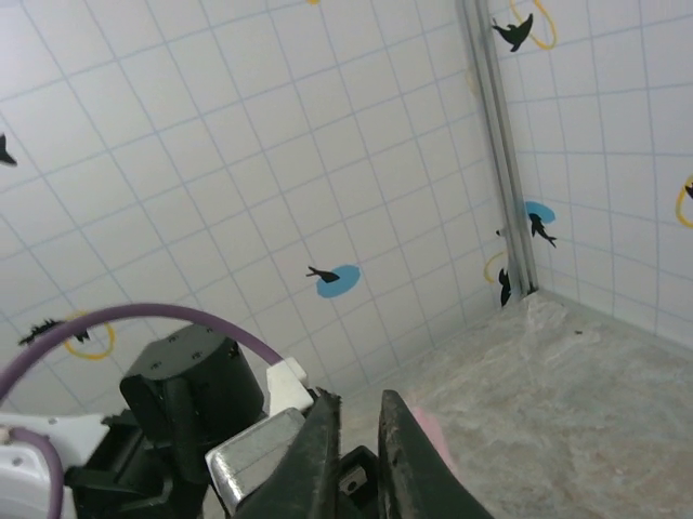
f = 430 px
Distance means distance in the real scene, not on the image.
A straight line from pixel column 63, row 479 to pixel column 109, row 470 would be 2.6 cm long.
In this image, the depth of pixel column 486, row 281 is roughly 88.1 cm.
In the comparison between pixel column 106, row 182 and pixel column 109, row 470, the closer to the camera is pixel column 109, row 470.
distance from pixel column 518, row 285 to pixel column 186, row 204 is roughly 67.4 cm
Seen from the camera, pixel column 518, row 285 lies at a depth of 90.1 cm.
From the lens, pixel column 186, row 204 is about 62.2 cm away.
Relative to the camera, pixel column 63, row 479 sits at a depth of 26.8 cm.
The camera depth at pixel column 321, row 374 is 78.6 cm.
